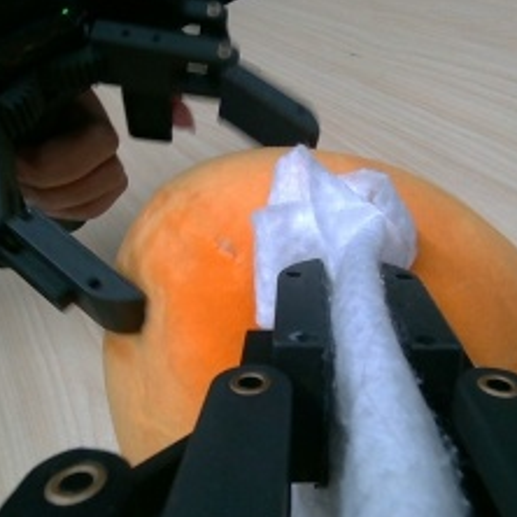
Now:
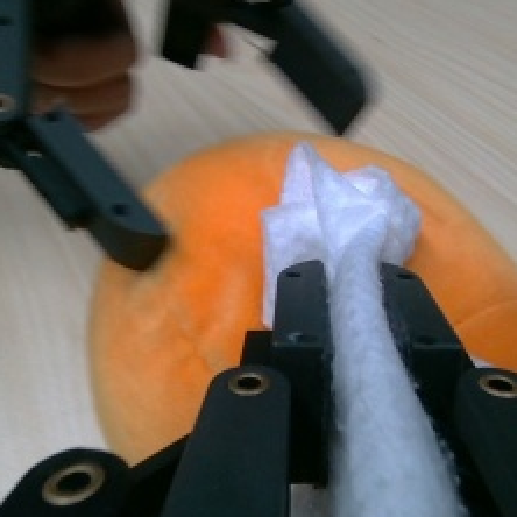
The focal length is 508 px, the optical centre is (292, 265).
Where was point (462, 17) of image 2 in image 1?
[434, 15]
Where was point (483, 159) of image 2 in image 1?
[468, 147]
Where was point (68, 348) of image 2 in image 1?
[88, 403]
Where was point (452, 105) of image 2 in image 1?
[433, 101]
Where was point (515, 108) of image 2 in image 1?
[496, 89]
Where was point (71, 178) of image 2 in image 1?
moved
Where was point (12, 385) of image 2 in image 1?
[41, 446]
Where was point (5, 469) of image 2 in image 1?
out of view
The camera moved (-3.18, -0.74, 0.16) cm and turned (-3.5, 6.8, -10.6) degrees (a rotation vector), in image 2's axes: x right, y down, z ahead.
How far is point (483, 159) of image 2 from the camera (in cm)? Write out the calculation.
Match in image 1: (468, 147)
Lens distortion: small
Without the rotation = (468, 147) rotated by (3.5, -6.8, 10.6) degrees = (426, 147)
Shift in x = 426 - 483 = -57 px
Pixels from centre = 426 - 292 = 134 px
Depth = (focal length × move right - pixels from centre × move ahead) / shift = (508 × (-3.18) - 134 × 0.16) / (-57) = (-1615.44 - 21.44) / (-57) = -1636.88 / (-57) = 28.7 cm
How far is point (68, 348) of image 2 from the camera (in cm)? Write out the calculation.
Match in image 1: (88, 403)
Lens distortion: small
Without the rotation = (88, 403) rotated by (3.5, -6.8, 10.6) degrees = (-3, 330)
Shift in x = -3 - 68 = -71 px
Pixels from centre = -3 - 292 = -295 px
Depth = (focal length × move right - pixels from centre × move ahead) / shift = (508 × (-3.18) - (-295) × 0.16) / (-71) = (-1615.44 - (-47.2)) / (-71) = -1568.24 / (-71) = 22.1 cm
